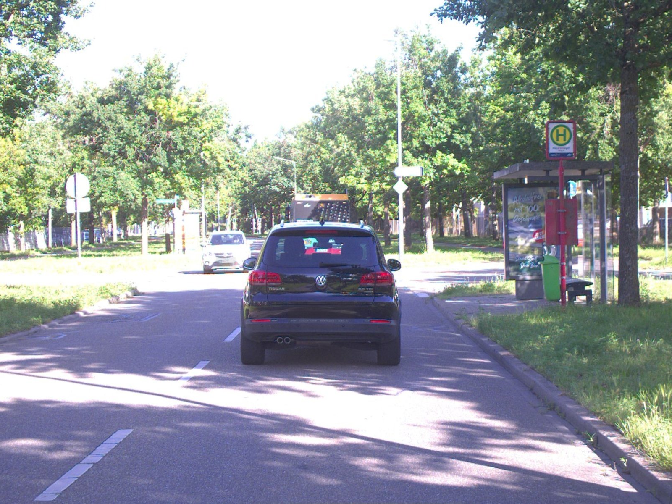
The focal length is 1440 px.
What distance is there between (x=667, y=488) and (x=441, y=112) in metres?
51.1

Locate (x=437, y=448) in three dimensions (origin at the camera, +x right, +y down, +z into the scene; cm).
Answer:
(73, 140, 1028)

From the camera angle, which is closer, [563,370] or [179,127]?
[563,370]

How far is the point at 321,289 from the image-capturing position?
15431 millimetres

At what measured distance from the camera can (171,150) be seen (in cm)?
6487

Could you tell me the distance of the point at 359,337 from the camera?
15522mm

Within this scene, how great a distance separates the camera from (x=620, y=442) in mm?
9962

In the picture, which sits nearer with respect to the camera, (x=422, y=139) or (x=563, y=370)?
(x=563, y=370)

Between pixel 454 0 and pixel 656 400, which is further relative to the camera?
pixel 454 0

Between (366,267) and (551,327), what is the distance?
15.6 feet

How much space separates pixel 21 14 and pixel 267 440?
74.5ft

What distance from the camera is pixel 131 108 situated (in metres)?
64.9

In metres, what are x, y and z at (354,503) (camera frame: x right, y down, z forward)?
(0.11, 1.42, 8.18)

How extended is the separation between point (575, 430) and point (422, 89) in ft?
162

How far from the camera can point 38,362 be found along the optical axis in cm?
1805

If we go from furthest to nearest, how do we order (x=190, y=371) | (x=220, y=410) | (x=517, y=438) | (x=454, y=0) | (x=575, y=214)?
1. (x=575, y=214)
2. (x=454, y=0)
3. (x=190, y=371)
4. (x=220, y=410)
5. (x=517, y=438)

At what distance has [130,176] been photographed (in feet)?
213

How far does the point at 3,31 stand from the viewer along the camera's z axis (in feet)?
101

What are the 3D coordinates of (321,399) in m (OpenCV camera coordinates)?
(-0.13, 1.35, 13.27)

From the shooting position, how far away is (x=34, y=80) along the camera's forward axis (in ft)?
96.6

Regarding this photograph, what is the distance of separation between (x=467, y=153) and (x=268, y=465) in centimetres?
5295

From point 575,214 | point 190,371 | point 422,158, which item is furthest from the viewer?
point 422,158

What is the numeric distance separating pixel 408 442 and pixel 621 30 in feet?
50.9
